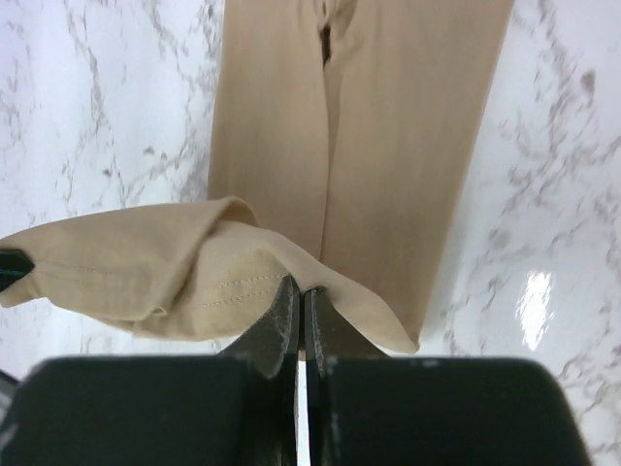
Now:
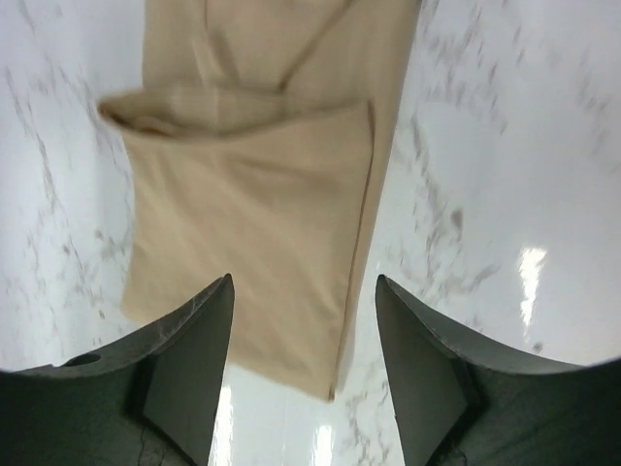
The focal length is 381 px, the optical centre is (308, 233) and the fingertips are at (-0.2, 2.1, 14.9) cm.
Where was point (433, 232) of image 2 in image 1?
[558, 99]
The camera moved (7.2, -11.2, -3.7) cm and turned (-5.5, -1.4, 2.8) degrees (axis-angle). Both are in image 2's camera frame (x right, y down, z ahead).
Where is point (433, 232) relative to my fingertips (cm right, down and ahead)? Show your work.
Same point in image 1: (558, 99)
Lens distortion: small
Corrected for the turn = (558, 99) rotated by (5.5, 1.4, -2.8) degrees = (574, 40)
Parallax in y = 40 − 232 = -192 px
Pixels from centre = 40 − 233 = -193 px
Depth = (focal length × move down − pixels from centre × move ahead) ÷ parallax = (381 × (-11.2) − (-193) × (-3.7)) ÷ (-192) = (-4267.2 − 714.1) ÷ (-192) = -4981.3 ÷ (-192) = 25.9 cm
Right of the camera = (x − centre x) × depth ÷ focal length = (433 − 308) × 25.9 ÷ 381 = 8.5 cm
Down from the camera = (y − centre y) × depth ÷ focal length = (232 − 233) × 25.9 ÷ 381 = -0.1 cm
Offset = (right, down, depth) − fingertips = (8.5, -0.1, 25.9) − (-0.2, 2.1, 14.9) = (8.7, -2.2, 11.0) cm
Would closing now pinch that exact spot? no
